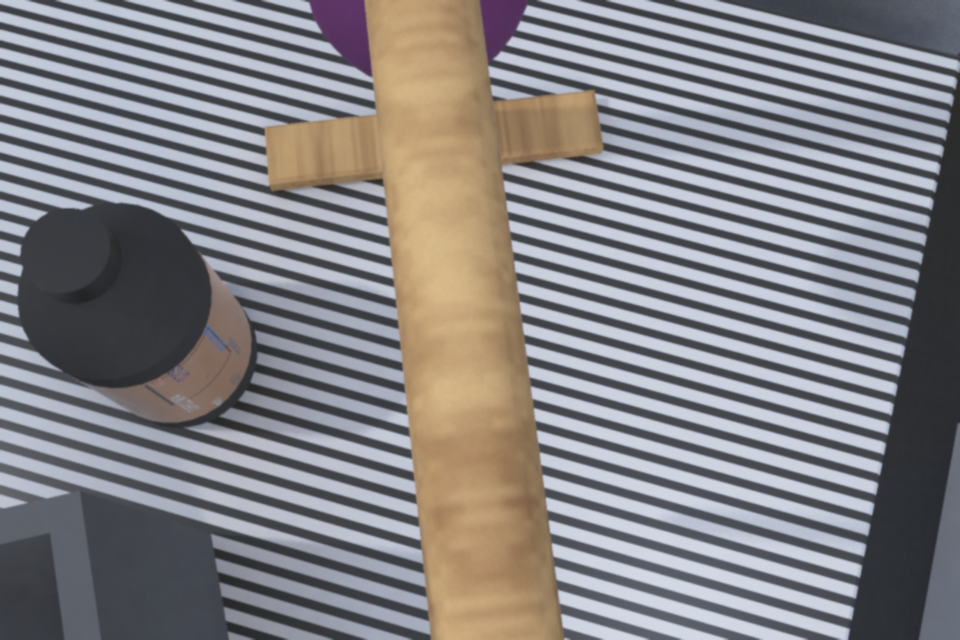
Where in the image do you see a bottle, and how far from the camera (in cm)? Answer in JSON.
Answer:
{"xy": [134, 313], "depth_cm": 40.6}

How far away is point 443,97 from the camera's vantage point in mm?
198

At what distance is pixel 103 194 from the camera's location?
0.552m

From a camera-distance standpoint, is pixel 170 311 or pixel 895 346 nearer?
pixel 170 311

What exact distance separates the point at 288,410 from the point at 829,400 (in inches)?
9.76

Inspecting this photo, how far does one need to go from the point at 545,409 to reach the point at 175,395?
0.165 meters

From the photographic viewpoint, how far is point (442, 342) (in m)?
0.187

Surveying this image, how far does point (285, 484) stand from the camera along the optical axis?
515 mm

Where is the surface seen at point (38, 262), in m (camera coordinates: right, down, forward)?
(-0.147, -0.019, 0.381)

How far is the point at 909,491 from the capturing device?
121.0cm

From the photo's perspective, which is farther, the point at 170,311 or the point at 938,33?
the point at 938,33

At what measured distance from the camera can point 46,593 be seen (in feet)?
1.618

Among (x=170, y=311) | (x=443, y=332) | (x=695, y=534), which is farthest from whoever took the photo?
(x=695, y=534)

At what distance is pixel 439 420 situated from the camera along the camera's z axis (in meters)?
0.185

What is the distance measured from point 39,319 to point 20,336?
136 millimetres

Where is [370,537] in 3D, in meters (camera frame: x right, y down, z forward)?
(-0.049, 0.097, 0.509)

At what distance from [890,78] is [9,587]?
0.461 metres

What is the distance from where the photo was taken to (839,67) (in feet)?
1.858
